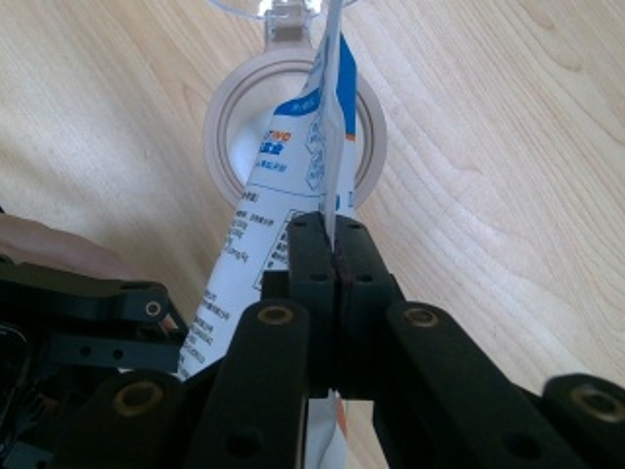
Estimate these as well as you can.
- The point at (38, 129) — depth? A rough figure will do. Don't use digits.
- Twenty-six centimetres
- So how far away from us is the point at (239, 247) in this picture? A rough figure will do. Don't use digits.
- Fourteen centimetres
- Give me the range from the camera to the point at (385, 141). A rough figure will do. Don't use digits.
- Nineteen centimetres
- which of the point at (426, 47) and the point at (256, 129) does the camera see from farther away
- The point at (426, 47)
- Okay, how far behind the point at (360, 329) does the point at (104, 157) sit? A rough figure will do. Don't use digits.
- Eighteen centimetres
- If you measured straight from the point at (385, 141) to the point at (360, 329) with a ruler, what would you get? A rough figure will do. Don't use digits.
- Twelve centimetres
